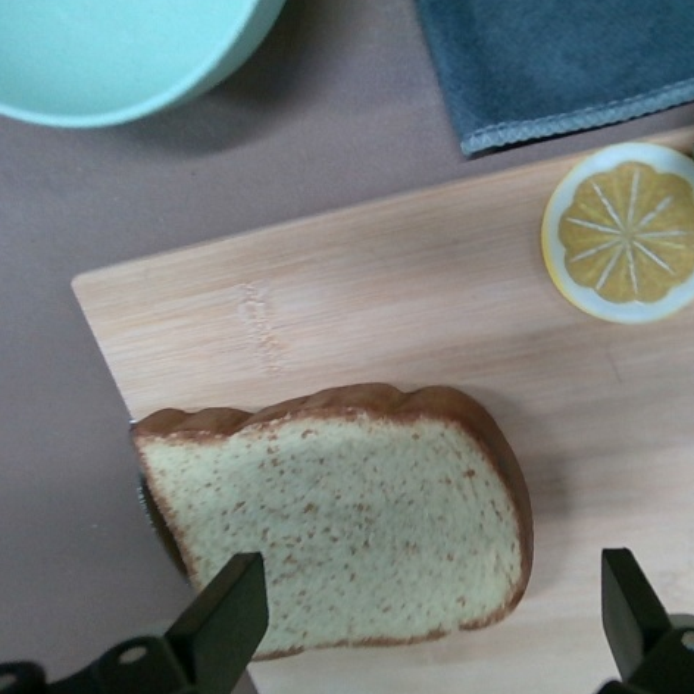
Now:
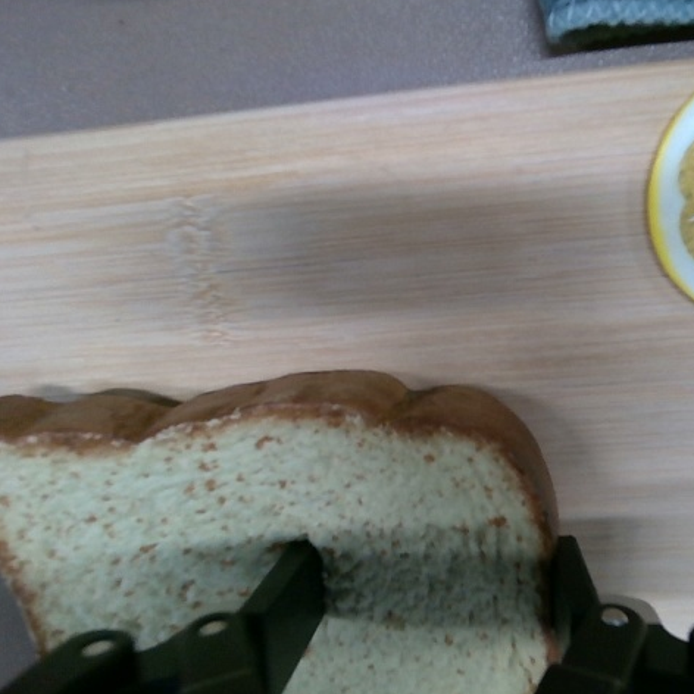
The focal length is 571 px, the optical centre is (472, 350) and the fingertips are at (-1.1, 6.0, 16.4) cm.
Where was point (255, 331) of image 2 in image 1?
[300, 364]
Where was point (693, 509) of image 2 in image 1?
[616, 454]
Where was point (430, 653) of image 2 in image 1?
[438, 568]
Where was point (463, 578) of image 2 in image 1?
[454, 513]
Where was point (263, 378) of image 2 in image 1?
[307, 394]
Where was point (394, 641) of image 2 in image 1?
[413, 562]
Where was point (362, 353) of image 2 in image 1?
[371, 371]
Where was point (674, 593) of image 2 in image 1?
[614, 516]
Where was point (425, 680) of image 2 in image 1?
[437, 587]
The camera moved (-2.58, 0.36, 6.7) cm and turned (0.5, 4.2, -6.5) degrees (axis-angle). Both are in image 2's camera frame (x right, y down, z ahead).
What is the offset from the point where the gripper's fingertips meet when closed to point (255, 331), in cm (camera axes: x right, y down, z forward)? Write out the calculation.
Match in image 1: (300, 364)
Lens distortion: small
Without the rotation = (300, 364) rotated by (-0.5, -4.2, 6.5) degrees = (253, 347)
Disparity in y = 347 − 331 = 16 px
Pixels from centre = 347 − 350 = -3 px
Depth = (focal length × move down − pixels from centre × move ahead) ÷ disparity = (571 × 0.36 − (-3) × 6.7) ÷ 16 = (205.56 − (-20.1)) ÷ 16 = 225.66 ÷ 16 = 14.1 cm
Right of the camera = (x − centre x) × depth ÷ focal length = (255 − 472) × 14.1 ÷ 571 = -5.4 cm
Down from the camera = (y − centre y) × depth ÷ focal length = (331 − 350) × 14.1 ÷ 571 = -0.5 cm
From the fingertips = (right, down, depth) − fingertips = (-5.4, -0.5, 14.1) − (-1.1, 6.0, 16.4) = (-4.3, -6.5, -2.3) cm
Would the fingertips close on that exact spot? no
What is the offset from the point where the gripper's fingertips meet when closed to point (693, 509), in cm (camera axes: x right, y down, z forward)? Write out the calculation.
Match in image 1: (616, 454)
Lens distortion: small
Without the rotation = (616, 454) rotated by (-0.5, -4.2, 6.5) degrees = (560, 471)
Disparity in x = 560 − 693 = -133 px
Pixels from centre = 560 − 472 = 88 px
Depth = (focal length × move right − pixels from centre × move ahead) ÷ disparity = (571 × (-2.58) − 88 × 6.7) ÷ (-133) = (-1473.18 − 589.6) ÷ (-133) = -2062.78 ÷ (-133) = 15.5 cm
Right of the camera = (x − centre x) × depth ÷ focal length = (693 − 472) × 15.5 ÷ 571 = 6.0 cm
Down from the camera = (y − centre y) × depth ÷ focal length = (509 − 350) × 15.5 ÷ 571 = 4.3 cm
From the fingertips = (right, down, depth) − fingertips = (6.0, 4.3, 15.5) − (-1.1, 6.0, 16.4) = (7.1, -1.7, -0.9) cm
Would the fingertips close on that exact spot? no
